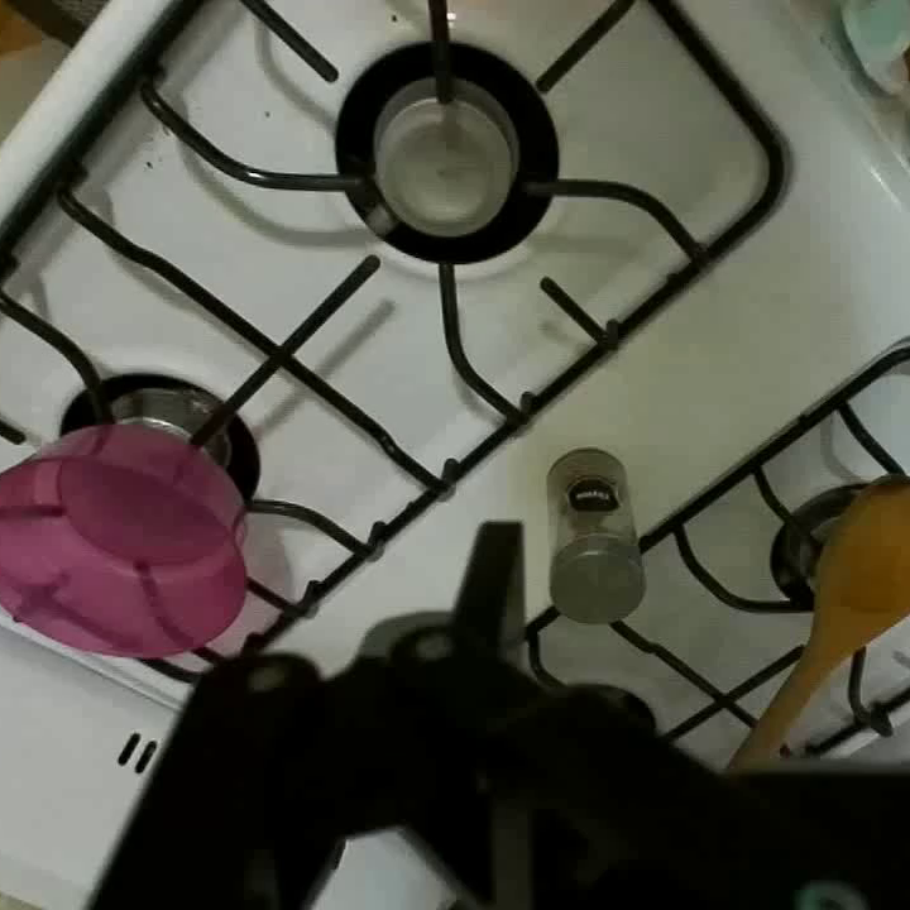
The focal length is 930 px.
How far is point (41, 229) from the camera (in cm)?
42.6
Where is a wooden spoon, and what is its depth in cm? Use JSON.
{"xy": [872, 569], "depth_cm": 48.7}
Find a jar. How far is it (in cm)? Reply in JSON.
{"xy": [595, 537], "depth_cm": 41.9}
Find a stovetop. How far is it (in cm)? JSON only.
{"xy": [714, 348], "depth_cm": 45.7}
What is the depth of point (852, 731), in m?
0.613
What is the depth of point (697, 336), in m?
0.454
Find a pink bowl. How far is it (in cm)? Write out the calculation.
Location: (110, 544)
Edges: (105, 424), (105, 655)
Apparent size = 655 − 424 = 231 px
Actual size ≈ 11.1 cm
Distance from the camera = focal length × actual size / apparent size = 930 × 11.1 / 231 = 44.7 cm
